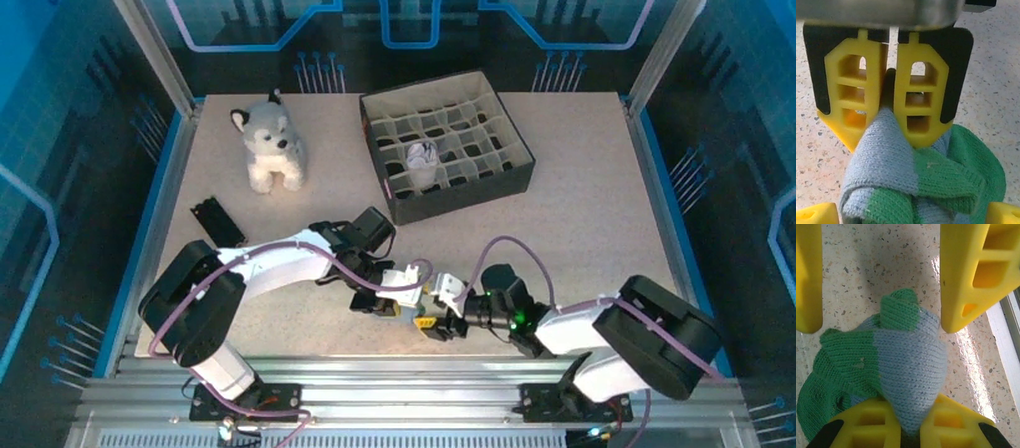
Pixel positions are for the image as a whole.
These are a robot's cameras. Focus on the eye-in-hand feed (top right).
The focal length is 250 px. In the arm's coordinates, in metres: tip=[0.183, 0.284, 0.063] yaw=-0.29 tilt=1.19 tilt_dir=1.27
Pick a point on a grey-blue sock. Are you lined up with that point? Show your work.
Grey-blue sock: pixel (919, 190)
Spot straight below the gripper: (911, 215)
Offset right in the picture ≈ 0.002 m
Offset up in the picture ≈ 0.003 m
Picture right, in the arm's axes = (cos(yaw), sin(yaw)) = (cos(-0.29), sin(-0.29)) = (0.958, -0.286)
Picture up, in the arm's axes = (-sin(yaw), cos(yaw)) = (0.286, 0.958)
Move = offset right × picture right + offset up × picture up = 0.002 × (0.958, -0.286) + 0.003 × (0.286, 0.958) = (0.003, 0.002) m
New position = tip + move = (0.183, 0.284) + (0.003, 0.002) = (0.186, 0.286) m
Distance to move = √(0.003² + 0.002²) = 0.004 m
Lined up (within 0.02 m)? 0.004 < 0.02, so yes
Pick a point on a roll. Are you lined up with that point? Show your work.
Roll: pixel (891, 130)
Spot straight below the gripper: (911, 215)
Offset right in the picture ≈ -0.008 m
Offset up in the picture ≈ 0.026 m
Picture right, in the arm's axes = (cos(yaw), sin(yaw)) = (cos(-0.29), sin(-0.29)) = (0.958, -0.286)
Picture up, in the arm's axes = (-sin(yaw), cos(yaw)) = (0.286, 0.958)
Move = offset right × picture right + offset up × picture up = -0.008 × (0.958, -0.286) + 0.026 × (0.286, 0.958) = (0.000, 0.027) m
New position = tip + move = (0.183, 0.284) + (0.000, 0.027) = (0.183, 0.311) m
Distance to move = √(0.000² + 0.027²) = 0.027 m
Lined up (within 0.02 m)? 0.027 ≥ 0.02, so no
